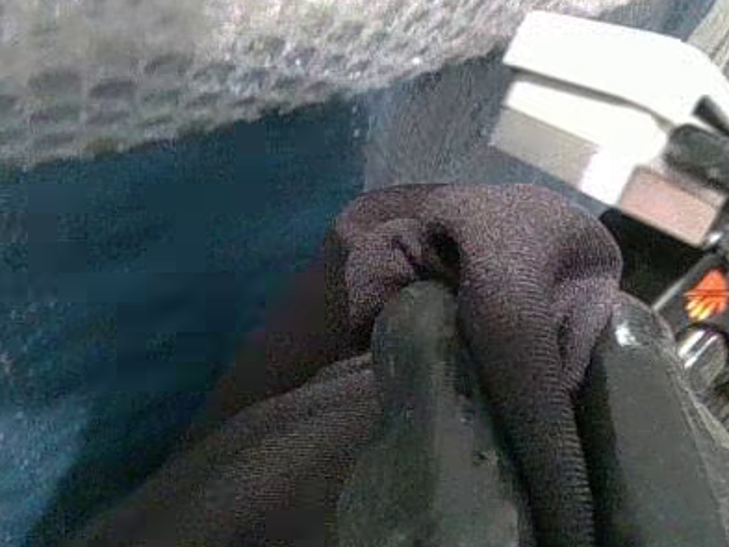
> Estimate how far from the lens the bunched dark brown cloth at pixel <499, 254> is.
7.8 cm from the camera.
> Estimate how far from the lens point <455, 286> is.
8.5 cm from the camera.
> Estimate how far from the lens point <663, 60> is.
11.2 cm from the camera.
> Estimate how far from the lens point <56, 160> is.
15.4 cm from the camera.
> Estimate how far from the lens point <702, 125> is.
11.2 cm from the camera.
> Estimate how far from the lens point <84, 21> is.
12.2 cm from the camera.
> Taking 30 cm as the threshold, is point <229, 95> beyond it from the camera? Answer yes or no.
No.
